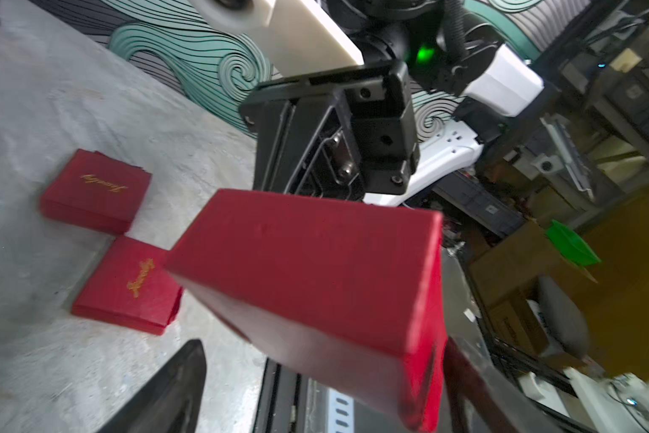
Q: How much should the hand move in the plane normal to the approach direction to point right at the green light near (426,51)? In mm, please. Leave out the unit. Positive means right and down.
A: [88, -73]
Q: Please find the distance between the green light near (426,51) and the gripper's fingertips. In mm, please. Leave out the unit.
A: 232
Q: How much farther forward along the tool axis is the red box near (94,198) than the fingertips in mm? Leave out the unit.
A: 220
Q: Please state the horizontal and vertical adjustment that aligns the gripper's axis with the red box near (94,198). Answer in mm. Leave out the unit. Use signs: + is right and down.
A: [-261, 70]
